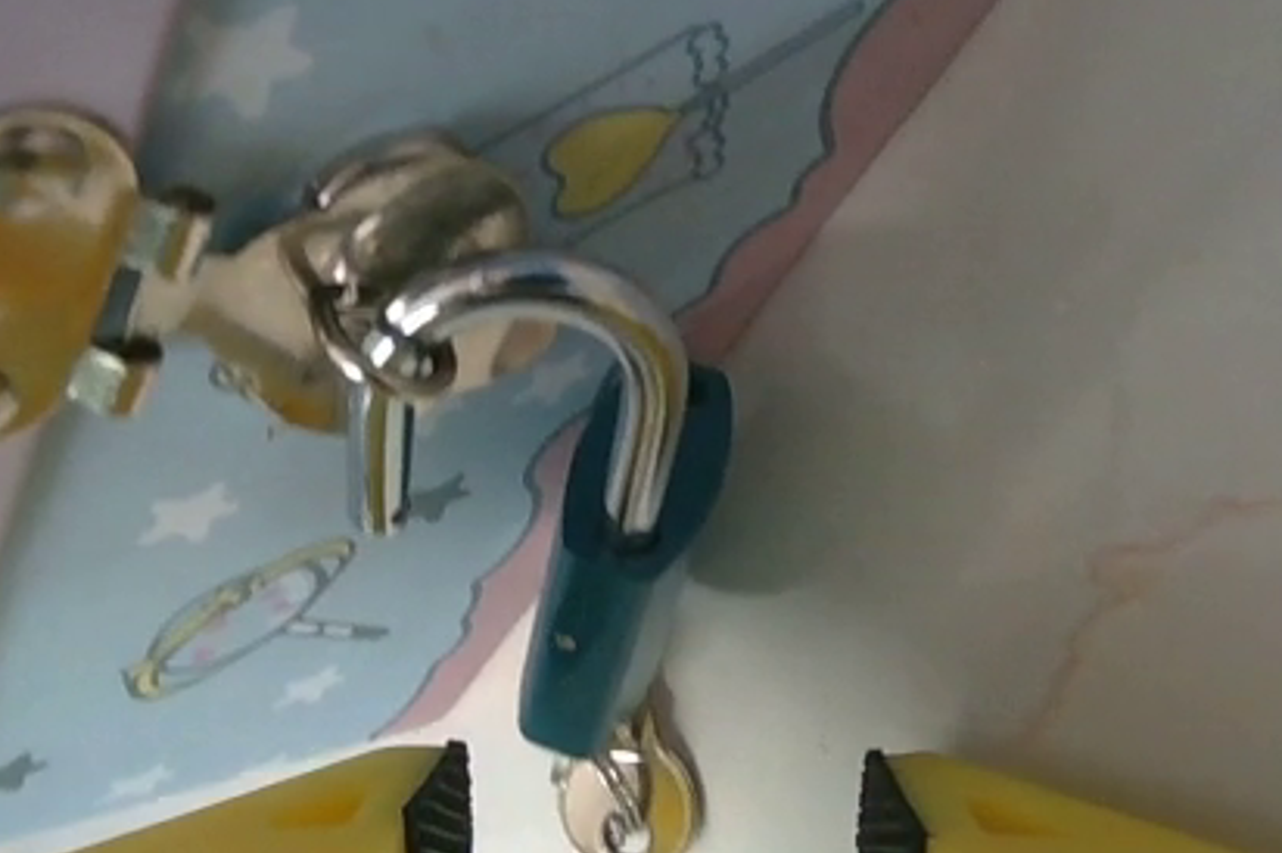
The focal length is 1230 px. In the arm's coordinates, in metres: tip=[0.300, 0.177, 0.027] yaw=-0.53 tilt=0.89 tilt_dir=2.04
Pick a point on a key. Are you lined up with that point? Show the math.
Key: pixel (636, 801)
Where the gripper would land, going straight down: (811, 758)
Gap right in the picture ≈ -0.021 m
Gap up in the picture ≈ -0.010 m
Picture right, in the arm's axes = (cos(yaw), sin(yaw)) = (cos(-0.53), sin(-0.53)) = (0.863, -0.506)
Picture up, in the arm's axes = (-sin(yaw), cos(yaw)) = (0.506, 0.863)
Move = gap right * picture right + gap up * picture up = -0.021 * (0.863, -0.506) + (-0.010) * (0.506, 0.863) = (-0.023, 0.002) m
Goal = tip + move = (0.300, 0.177) + (-0.023, 0.002) = (0.277, 0.179) m
Length of the move = sqrt((-0.023)^2 + 0.002^2) = 0.023 m
Lined up (within 0.02 m)? 0.023 >= 0.02, so no
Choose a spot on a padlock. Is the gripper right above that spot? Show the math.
Padlock: pixel (605, 593)
Where the gripper would land, going straight down: (811, 758)
Gap right in the picture ≈ -0.007 m
Gap up in the picture ≈ 0.016 m
Picture right, in the arm's axes = (cos(yaw), sin(yaw)) = (cos(-0.53), sin(-0.53)) = (0.863, -0.506)
Picture up, in the arm's axes = (-sin(yaw), cos(yaw)) = (0.506, 0.863)
Move = gap right * picture right + gap up * picture up = -0.007 * (0.863, -0.506) + 0.016 * (0.506, 0.863) = (0.002, 0.017) m
Goal = tip + move = (0.300, 0.177) + (0.002, 0.017) = (0.302, 0.194) m
Length of the move = sqrt(0.002^2 + 0.017^2) = 0.017 m
Lined up (within 0.02 m)? 0.017 < 0.02, so yes
